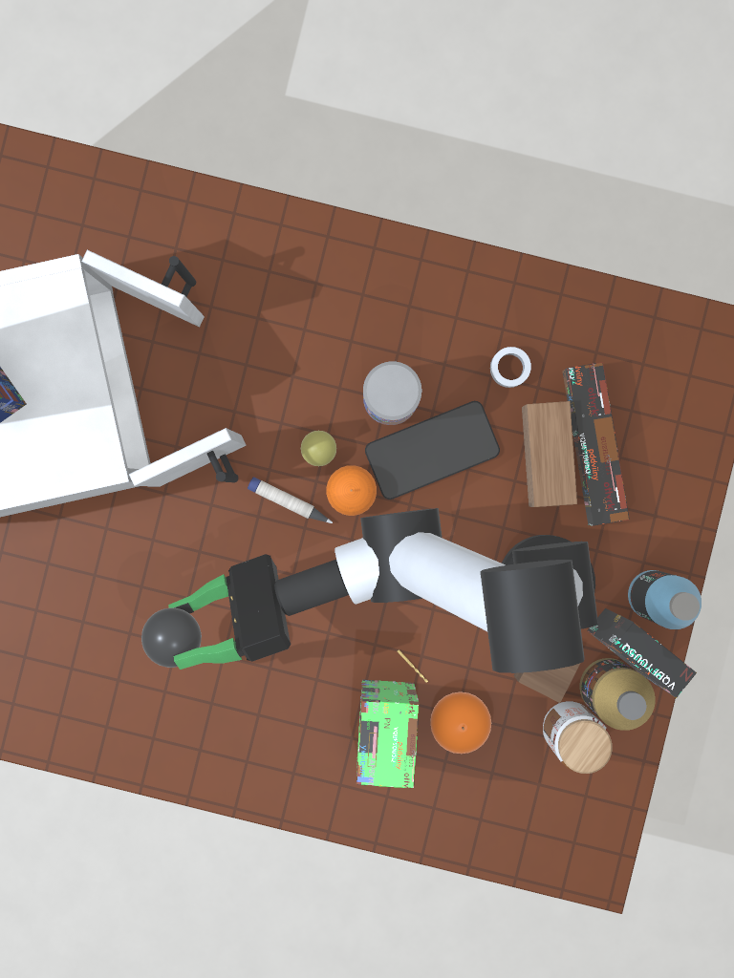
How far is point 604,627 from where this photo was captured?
5.159ft

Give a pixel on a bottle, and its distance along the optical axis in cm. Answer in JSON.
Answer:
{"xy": [664, 599], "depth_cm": 150.3}

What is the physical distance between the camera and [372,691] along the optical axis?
154.7 centimetres

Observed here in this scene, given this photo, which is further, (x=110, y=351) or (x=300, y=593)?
(x=110, y=351)

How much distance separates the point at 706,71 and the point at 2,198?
122.0cm

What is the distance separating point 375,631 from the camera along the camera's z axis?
1646 millimetres

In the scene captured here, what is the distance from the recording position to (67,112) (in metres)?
2.253

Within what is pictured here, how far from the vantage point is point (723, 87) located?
225.3 centimetres

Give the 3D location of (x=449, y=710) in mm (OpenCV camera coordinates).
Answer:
(96, 258, 1586)

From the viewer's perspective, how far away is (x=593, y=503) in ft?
5.266

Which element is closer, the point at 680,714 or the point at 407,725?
the point at 407,725

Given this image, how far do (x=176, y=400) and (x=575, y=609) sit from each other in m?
0.615

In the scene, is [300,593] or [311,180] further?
[311,180]

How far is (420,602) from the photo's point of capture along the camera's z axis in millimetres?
1646

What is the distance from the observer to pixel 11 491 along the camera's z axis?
146.4 centimetres

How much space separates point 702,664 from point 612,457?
77.0cm

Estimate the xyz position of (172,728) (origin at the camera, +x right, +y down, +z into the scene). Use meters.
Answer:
(-0.235, 0.289, 1.645)

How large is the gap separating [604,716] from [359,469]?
0.399m
